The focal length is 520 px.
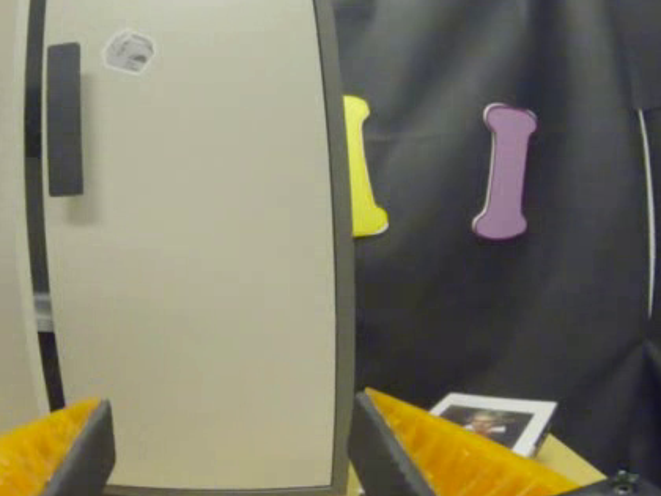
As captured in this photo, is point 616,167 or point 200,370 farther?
point 616,167

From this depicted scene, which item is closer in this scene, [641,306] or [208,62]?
[208,62]

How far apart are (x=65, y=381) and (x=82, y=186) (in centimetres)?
20.7

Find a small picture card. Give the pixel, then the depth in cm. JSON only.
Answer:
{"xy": [498, 419], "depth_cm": 62.3}

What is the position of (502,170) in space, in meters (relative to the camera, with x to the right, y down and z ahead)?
(0.346, -0.162, 0.947)

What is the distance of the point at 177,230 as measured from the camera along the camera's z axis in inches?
15.60

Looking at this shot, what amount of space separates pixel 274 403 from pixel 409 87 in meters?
0.72

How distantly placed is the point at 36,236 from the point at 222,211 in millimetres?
168

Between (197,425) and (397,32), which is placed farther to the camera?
(397,32)

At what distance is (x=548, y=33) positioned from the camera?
2.980 feet

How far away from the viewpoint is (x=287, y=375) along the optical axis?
0.43 metres

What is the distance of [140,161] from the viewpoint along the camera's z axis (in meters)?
0.38

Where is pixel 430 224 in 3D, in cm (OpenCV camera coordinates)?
(19.3, -4.8, 95.2)

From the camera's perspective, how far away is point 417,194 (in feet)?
3.07

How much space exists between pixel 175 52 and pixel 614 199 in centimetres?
95.9

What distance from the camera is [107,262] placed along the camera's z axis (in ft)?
1.29

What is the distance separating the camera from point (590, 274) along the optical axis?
1009mm

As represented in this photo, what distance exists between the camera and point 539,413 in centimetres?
61.2
